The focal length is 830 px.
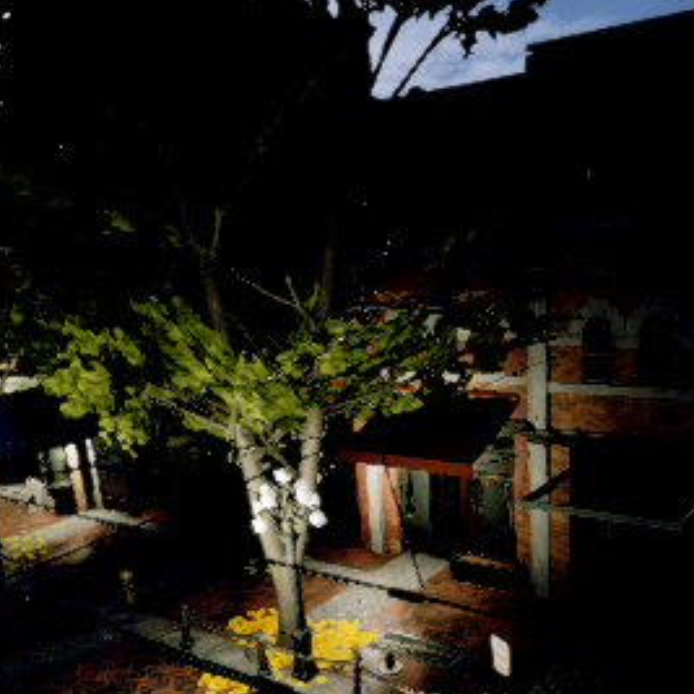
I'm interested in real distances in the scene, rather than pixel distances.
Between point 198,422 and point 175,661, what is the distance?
4.51m

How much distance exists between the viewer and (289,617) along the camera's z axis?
14.2 m

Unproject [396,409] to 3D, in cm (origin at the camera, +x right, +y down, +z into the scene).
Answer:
(80, 112, 1354)

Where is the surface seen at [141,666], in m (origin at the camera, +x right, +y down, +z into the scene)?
(-3.78, 5.92, 14.45)

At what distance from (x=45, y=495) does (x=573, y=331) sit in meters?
16.0

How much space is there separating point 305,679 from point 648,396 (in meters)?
7.48

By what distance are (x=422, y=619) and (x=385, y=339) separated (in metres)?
5.53

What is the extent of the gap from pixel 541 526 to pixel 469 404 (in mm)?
2801

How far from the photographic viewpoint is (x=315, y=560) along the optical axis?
18.5m

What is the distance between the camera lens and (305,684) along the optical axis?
1309cm

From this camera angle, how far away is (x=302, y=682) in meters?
13.2

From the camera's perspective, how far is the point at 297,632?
13.2 meters

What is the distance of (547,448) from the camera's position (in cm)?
1525

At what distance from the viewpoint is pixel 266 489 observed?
13.1 meters

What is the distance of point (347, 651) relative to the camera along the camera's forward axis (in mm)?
14125

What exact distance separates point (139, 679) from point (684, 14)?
531 inches

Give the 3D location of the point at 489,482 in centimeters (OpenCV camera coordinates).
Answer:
(296, 291, 1699)

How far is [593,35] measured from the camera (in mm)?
13525
